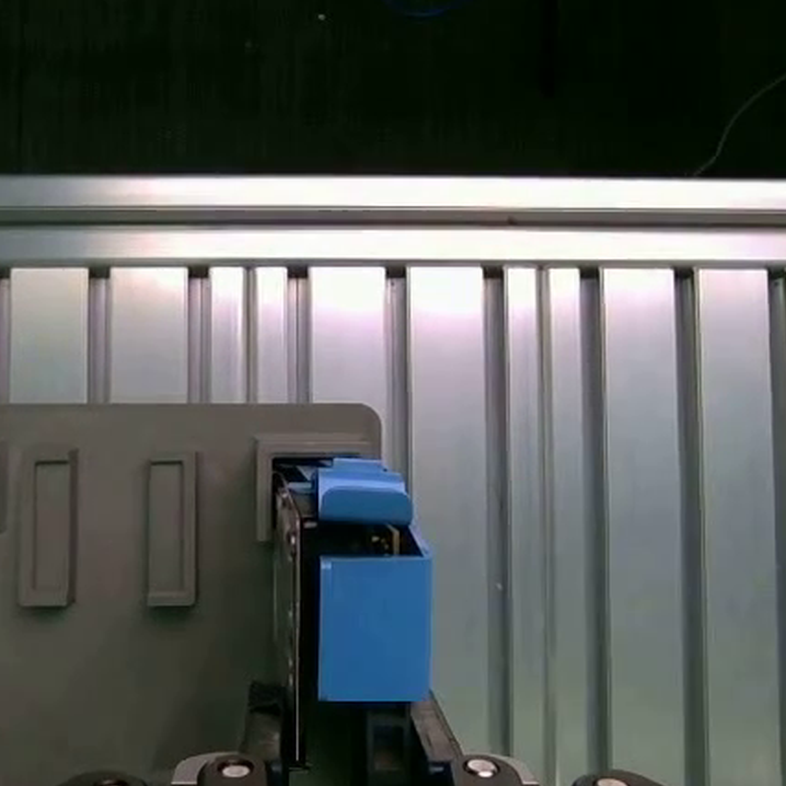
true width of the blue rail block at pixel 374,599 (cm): 2.0
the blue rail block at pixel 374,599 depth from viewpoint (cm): 12.6
